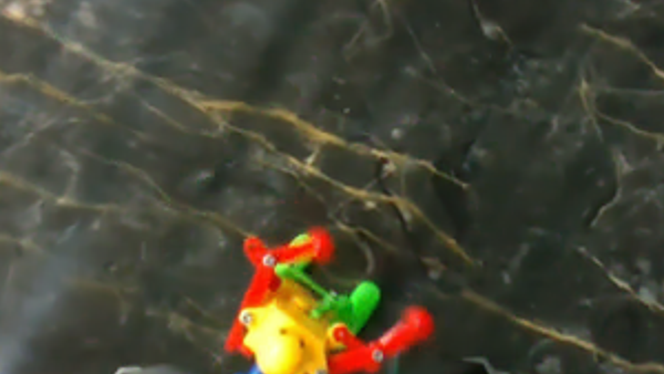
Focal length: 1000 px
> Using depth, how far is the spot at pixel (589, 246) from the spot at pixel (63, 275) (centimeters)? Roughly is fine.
20cm
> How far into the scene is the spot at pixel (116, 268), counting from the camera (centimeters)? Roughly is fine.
38cm
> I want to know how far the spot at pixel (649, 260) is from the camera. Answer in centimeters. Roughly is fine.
37cm
